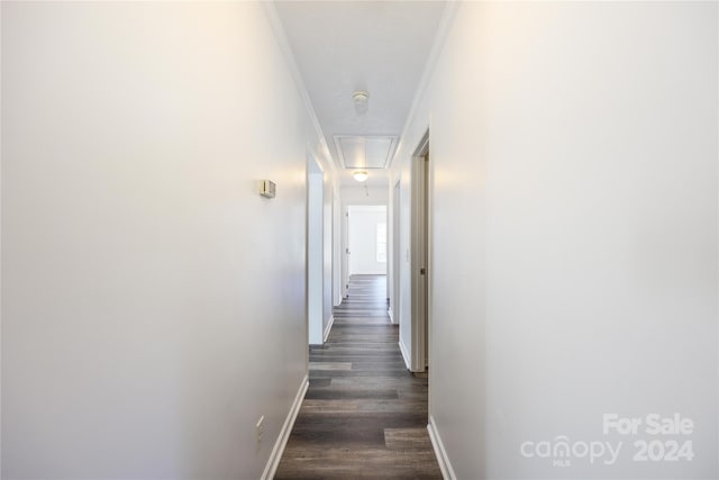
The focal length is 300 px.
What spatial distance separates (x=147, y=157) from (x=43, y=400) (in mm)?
521

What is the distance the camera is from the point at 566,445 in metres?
0.68

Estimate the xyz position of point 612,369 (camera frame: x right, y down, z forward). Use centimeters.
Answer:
(49, 25, 57)

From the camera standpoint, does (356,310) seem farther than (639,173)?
Yes

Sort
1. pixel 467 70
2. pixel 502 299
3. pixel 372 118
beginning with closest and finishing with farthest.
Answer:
pixel 502 299 < pixel 467 70 < pixel 372 118

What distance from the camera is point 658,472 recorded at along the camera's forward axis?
1.67 ft

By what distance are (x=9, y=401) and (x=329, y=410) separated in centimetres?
200

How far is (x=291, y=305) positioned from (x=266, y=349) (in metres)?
0.52

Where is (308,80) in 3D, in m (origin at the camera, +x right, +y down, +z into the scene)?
(-0.37, -1.17, 2.17)

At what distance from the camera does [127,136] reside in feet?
2.15

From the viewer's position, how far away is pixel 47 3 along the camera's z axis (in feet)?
1.76

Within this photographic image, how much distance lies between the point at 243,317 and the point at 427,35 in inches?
69.1

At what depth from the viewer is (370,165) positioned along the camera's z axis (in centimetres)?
460

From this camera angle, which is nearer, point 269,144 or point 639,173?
point 639,173

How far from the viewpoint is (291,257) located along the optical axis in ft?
6.72

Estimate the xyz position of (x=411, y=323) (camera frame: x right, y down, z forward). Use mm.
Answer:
(511, 813, 2896)

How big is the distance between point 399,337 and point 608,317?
3.29 m

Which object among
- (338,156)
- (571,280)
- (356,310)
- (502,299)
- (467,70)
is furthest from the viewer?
(356,310)

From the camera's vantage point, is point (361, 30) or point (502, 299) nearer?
point (502, 299)

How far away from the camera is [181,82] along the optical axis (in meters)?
0.84

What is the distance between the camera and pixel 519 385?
0.87 metres

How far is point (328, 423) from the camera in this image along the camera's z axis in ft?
6.70

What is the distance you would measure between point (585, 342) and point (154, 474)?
107cm
